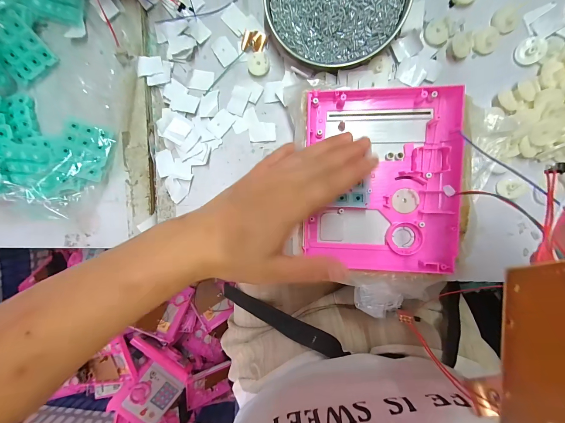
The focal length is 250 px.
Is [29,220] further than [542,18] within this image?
Yes

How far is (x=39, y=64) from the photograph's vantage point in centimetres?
28.3

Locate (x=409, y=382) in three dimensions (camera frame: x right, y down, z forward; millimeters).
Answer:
(95, 129, 192)

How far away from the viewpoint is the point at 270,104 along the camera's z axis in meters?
0.276

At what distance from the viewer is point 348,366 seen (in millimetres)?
234

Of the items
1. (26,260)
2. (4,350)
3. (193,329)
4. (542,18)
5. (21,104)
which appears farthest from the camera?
(26,260)

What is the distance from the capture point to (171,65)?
281 millimetres

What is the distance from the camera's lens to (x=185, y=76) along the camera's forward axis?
28.1cm

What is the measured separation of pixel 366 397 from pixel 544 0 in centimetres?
39.3

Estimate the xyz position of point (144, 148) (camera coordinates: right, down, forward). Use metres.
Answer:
(-0.155, -0.070, 0.285)

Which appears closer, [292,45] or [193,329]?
[292,45]

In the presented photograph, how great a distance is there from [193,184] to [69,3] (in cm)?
23.4

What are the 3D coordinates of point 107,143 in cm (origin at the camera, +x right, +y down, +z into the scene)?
(-19.2, -7.5, 28.1)

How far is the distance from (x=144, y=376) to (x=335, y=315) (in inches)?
24.54

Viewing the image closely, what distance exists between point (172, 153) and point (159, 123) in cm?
3.6

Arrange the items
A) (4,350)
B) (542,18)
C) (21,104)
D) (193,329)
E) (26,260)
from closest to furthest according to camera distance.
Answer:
(4,350)
(542,18)
(21,104)
(193,329)
(26,260)

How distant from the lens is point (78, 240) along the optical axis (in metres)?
0.303

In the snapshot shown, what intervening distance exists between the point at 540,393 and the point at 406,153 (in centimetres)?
18.5

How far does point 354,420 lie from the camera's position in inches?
6.71

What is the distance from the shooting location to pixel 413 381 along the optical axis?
19.2 centimetres

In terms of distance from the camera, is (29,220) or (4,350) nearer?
(4,350)

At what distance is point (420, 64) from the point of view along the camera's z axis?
25.5 centimetres

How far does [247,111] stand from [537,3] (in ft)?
0.985
